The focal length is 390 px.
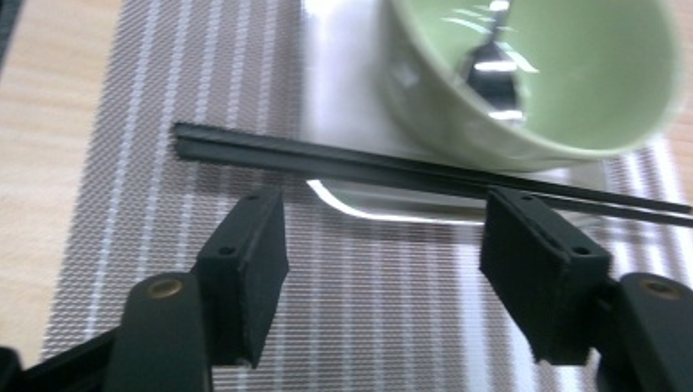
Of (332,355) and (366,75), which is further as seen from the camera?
(366,75)

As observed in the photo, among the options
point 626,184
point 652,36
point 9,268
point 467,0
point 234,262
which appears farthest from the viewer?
point 626,184

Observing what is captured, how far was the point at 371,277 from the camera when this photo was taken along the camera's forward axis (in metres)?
0.160

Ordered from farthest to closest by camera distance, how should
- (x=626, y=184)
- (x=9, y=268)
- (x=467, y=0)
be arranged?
(x=626, y=184)
(x=467, y=0)
(x=9, y=268)

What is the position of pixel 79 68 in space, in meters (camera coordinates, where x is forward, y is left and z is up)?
(0.154, 0.107, 0.051)

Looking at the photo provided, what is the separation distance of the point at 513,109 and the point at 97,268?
17.5cm

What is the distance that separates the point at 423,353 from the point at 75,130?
0.530 feet

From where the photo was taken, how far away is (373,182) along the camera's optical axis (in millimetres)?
148

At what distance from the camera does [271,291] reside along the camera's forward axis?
87mm

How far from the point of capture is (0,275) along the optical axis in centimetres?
12.8

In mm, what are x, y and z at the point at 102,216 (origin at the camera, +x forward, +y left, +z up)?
(141, 89, -8)

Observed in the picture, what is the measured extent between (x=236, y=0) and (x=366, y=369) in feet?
0.569

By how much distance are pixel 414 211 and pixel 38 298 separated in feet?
0.470

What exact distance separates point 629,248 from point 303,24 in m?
0.203

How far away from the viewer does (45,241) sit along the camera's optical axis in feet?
0.440

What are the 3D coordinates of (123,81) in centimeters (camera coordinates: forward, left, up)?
(15.7, 9.1, 4.7)

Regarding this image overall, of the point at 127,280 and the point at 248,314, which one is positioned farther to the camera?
the point at 127,280

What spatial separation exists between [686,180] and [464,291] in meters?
0.169

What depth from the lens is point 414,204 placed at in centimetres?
17.4

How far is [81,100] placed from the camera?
0.150m

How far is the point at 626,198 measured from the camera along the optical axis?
178 mm

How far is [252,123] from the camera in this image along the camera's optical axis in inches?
6.52
